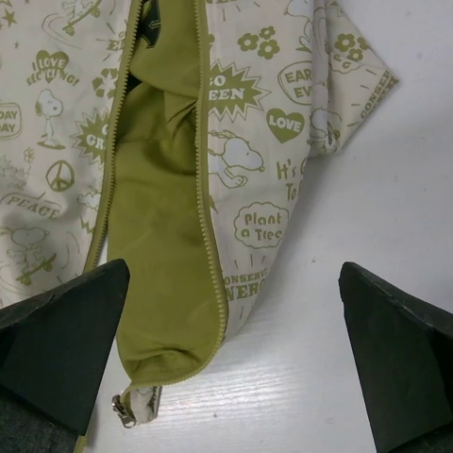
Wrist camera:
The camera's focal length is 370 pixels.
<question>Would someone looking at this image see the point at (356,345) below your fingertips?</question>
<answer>yes</answer>
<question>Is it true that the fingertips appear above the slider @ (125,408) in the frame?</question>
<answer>yes</answer>
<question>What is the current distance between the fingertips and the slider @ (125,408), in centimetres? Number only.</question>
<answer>25.3</answer>
